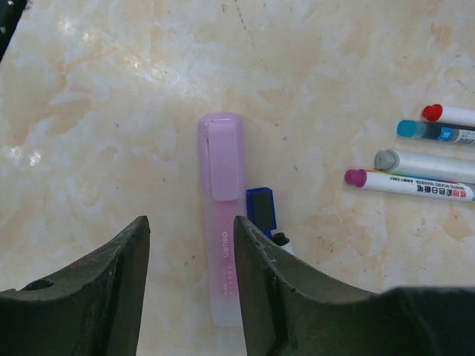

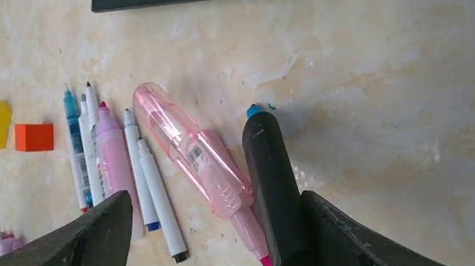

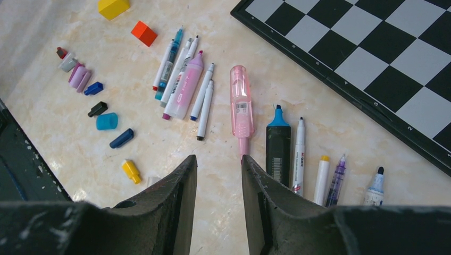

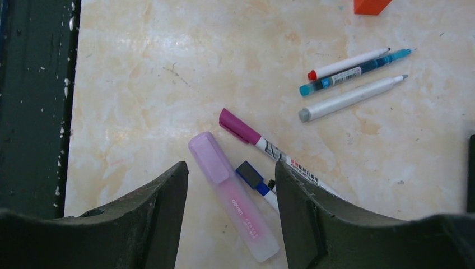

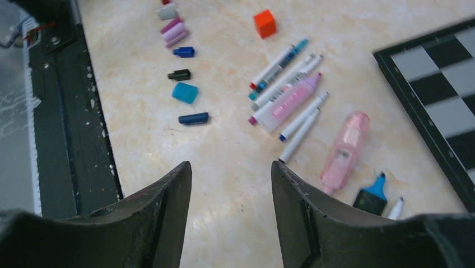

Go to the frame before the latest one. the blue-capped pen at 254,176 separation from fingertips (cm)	6.1
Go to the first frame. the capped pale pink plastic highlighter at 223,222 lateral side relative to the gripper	right
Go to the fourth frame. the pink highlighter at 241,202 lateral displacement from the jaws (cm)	0.7 to the right
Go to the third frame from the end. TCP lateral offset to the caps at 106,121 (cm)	18.1 to the left
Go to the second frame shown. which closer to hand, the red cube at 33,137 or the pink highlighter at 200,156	pink highlighter
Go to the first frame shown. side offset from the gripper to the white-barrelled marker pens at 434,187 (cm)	13.5 to the right
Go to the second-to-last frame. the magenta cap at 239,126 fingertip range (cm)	7.2
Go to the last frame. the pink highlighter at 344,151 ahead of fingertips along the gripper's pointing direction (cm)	7.6
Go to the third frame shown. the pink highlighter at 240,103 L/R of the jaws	right
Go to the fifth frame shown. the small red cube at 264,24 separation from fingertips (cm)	26.4
